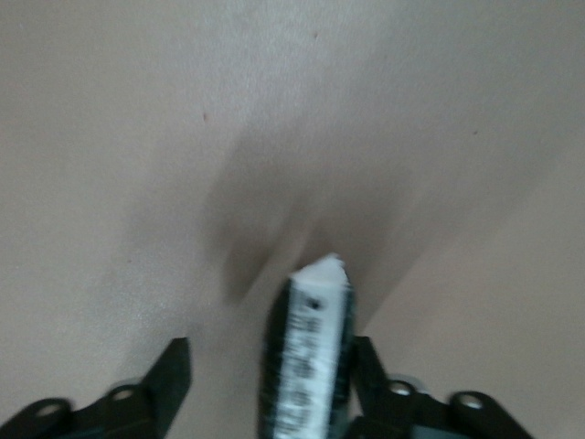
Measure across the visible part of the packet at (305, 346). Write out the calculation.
Physical size ≈ 3.4 cm
Endpoints: (265, 344), (350, 350)
Size in pixels = √((350 − 265)² + (350 − 344)²) = 85 px
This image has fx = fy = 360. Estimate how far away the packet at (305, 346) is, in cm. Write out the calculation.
Depth = focal length × physical size ÷ size in pixels = 360 × 3.4 ÷ 85 = 14.4 cm
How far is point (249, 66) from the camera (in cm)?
15.2
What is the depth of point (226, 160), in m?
0.162
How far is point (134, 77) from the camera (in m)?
0.151
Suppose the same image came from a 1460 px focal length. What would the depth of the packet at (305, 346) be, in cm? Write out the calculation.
Depth = focal length × physical size ÷ size in pixels = 1460 × 3.4 ÷ 85 = 58.4 cm
